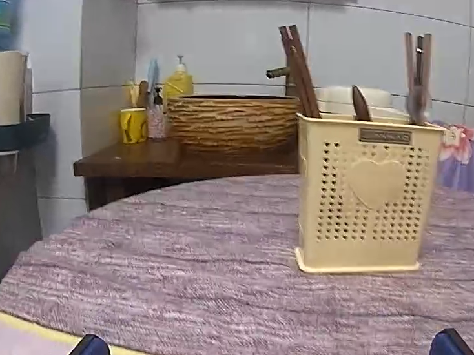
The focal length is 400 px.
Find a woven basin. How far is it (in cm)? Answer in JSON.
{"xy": [206, 121], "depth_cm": 91.0}
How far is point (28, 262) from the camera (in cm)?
37.6
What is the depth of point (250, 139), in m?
0.933
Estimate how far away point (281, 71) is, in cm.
114.7
